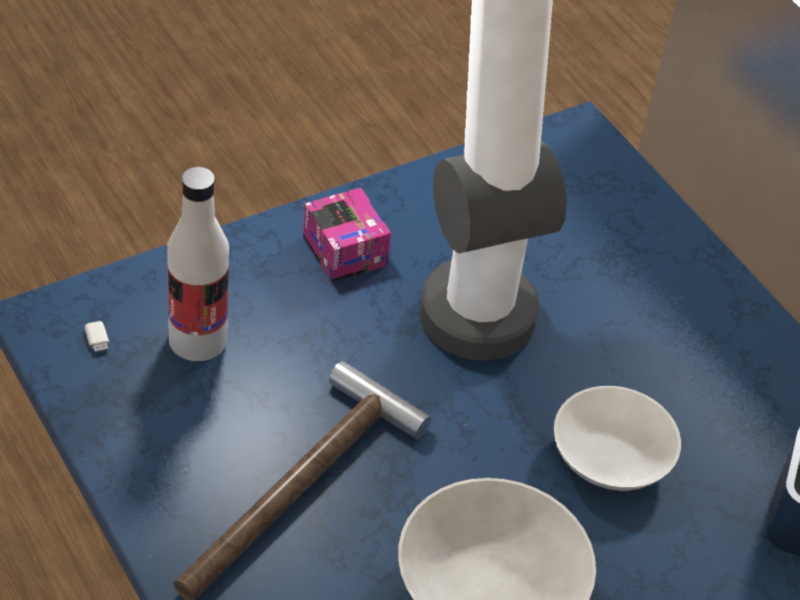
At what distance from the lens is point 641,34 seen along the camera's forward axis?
372.2 centimetres

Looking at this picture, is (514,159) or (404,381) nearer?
(514,159)

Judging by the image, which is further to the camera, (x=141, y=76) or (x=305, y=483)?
(x=141, y=76)

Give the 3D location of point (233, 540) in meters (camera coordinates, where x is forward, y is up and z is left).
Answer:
(1.610, -0.223, 0.154)

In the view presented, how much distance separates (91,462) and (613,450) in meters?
0.518

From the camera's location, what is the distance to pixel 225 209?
10.683 ft

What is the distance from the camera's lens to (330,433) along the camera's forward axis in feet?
5.597

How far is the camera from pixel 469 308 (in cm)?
179.7

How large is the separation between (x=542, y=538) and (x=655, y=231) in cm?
46.8

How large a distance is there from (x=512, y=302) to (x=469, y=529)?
10.65 inches

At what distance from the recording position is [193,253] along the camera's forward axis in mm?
1675

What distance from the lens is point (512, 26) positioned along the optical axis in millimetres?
1566

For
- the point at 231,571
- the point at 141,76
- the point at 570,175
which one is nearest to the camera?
the point at 231,571

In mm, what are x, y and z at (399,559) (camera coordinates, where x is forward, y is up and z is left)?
(1586, -237, 0)

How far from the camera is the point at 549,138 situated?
6.771 feet

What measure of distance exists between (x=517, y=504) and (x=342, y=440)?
18.3 cm

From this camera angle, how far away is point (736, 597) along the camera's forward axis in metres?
1.646
